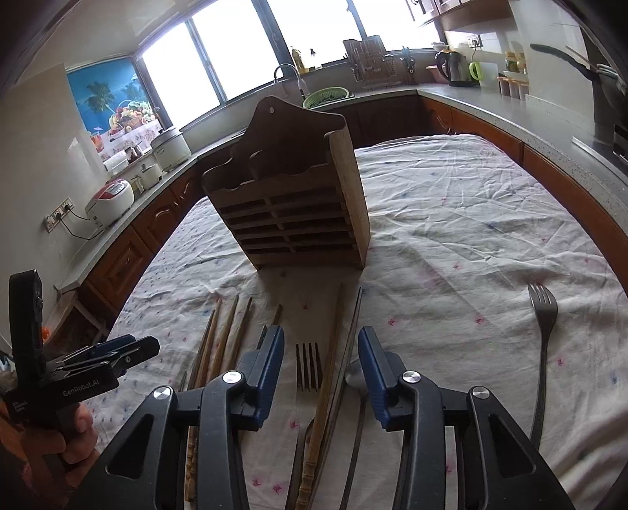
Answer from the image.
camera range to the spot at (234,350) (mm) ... 220
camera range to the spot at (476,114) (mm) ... 474
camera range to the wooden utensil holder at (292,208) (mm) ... 220
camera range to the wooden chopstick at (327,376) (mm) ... 177
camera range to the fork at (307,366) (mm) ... 185
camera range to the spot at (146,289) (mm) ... 383
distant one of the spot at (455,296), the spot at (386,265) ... spot at (386,265)
